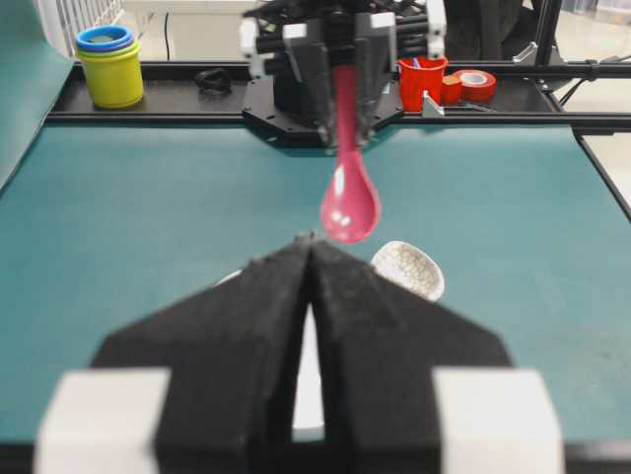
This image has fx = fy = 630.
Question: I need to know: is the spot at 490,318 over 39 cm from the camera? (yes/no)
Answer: yes

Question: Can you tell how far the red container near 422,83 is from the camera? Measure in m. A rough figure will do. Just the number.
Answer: 0.79

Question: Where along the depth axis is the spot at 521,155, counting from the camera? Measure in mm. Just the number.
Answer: 717

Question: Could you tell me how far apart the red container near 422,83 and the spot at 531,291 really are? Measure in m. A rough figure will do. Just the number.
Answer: 0.34

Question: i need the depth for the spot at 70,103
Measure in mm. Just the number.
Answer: 815

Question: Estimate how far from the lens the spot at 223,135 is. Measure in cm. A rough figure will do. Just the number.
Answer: 76

